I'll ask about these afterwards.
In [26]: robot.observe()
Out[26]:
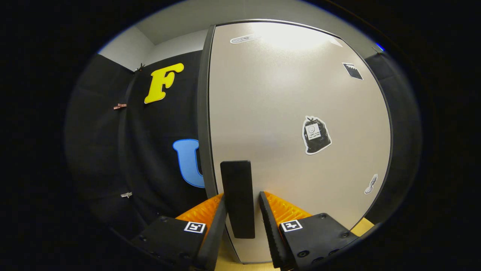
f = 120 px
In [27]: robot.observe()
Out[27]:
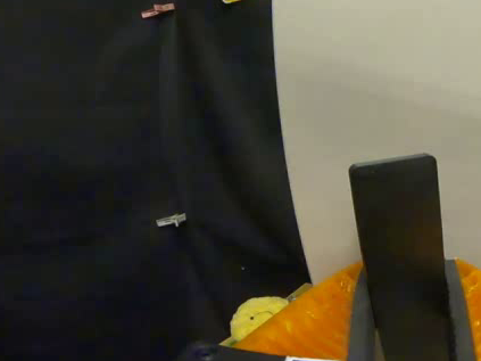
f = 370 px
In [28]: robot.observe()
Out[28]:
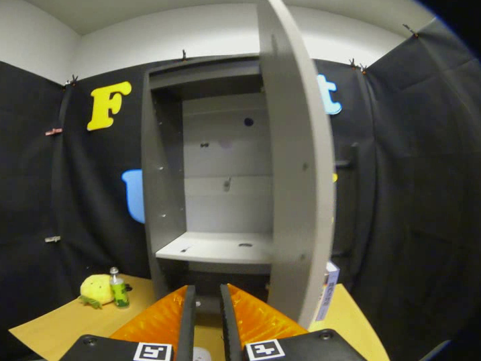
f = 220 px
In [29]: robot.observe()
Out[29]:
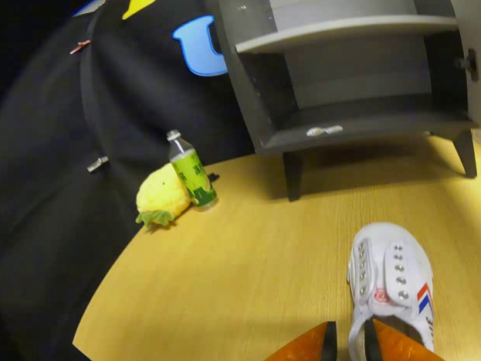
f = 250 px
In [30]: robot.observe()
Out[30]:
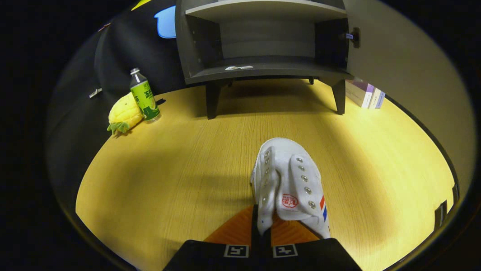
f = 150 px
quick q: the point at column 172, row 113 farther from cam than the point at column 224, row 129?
Yes

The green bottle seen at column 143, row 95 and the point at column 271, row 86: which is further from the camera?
The point at column 271, row 86

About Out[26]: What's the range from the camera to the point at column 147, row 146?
0.524 metres

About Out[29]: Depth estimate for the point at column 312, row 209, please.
0.391 metres

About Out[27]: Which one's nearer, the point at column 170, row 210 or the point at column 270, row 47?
The point at column 270, row 47

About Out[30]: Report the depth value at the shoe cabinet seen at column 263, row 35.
0.383 metres

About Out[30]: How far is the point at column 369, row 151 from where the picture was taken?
0.200 metres

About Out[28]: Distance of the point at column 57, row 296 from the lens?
0.685 metres

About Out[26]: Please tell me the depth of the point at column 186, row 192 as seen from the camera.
0.537 metres

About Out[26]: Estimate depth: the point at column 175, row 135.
0.546 metres

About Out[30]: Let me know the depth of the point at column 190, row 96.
0.486 metres

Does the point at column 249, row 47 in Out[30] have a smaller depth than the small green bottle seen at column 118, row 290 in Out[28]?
Yes

